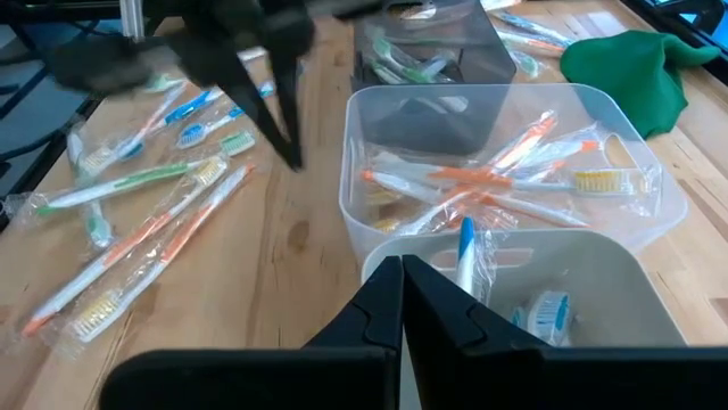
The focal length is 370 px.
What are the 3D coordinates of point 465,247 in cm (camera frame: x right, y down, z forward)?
(4.7, 2.1, 18.4)

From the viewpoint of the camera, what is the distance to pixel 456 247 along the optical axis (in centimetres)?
20.2

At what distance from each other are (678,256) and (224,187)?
0.367 meters

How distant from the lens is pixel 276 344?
23.7cm

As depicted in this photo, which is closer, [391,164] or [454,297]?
[454,297]

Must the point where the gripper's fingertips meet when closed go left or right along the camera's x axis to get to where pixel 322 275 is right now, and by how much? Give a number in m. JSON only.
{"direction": "left", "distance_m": 0.047}

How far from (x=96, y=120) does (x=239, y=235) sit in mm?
249

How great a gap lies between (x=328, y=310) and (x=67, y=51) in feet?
0.652

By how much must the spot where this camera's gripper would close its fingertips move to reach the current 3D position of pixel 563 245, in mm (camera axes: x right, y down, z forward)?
(95, 4, 92)

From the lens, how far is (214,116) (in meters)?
0.396

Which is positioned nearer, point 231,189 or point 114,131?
point 231,189

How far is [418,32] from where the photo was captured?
462mm

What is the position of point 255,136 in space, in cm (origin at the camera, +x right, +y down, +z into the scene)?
(-12.0, -7.1, 37.8)

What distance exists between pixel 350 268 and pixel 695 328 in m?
0.232

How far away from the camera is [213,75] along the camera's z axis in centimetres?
19.4

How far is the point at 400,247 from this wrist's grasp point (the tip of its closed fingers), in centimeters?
8.8

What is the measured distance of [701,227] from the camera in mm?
291

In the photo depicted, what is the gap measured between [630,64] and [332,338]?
0.462 m

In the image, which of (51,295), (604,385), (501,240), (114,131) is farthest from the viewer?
(114,131)

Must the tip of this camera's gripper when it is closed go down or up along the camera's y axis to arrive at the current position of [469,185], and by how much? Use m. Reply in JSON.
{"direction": "up", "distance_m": 0.032}

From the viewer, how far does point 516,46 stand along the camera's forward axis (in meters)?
0.477

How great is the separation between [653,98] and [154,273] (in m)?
0.479

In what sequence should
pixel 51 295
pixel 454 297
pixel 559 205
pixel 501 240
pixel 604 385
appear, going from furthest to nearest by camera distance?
pixel 51 295, pixel 559 205, pixel 501 240, pixel 454 297, pixel 604 385

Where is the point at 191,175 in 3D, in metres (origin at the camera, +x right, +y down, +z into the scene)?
(-0.164, -0.026, 0.333)

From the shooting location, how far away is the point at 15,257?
285 mm

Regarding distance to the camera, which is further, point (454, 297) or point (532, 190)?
point (532, 190)

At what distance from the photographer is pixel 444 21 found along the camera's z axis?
454mm
